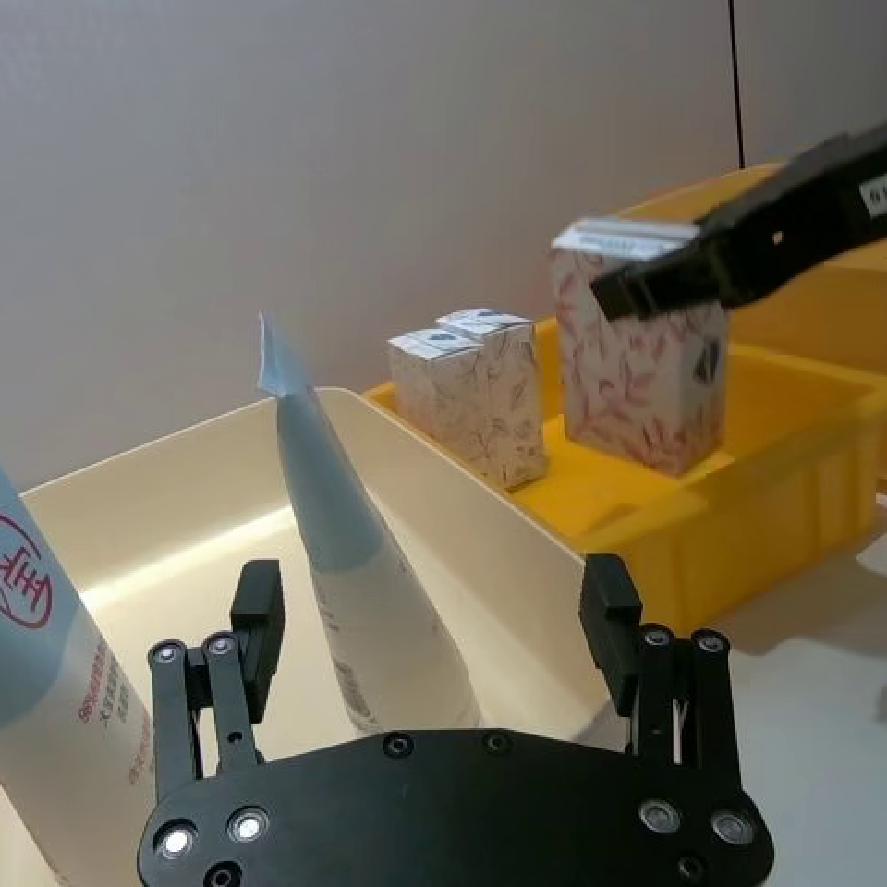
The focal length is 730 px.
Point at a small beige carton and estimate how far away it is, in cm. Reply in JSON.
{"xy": [503, 333], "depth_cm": 40.6}
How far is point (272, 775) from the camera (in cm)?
12.0
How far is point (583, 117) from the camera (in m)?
0.507
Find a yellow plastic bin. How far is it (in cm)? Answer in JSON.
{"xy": [708, 536], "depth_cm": 28.4}
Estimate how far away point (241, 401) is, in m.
0.475
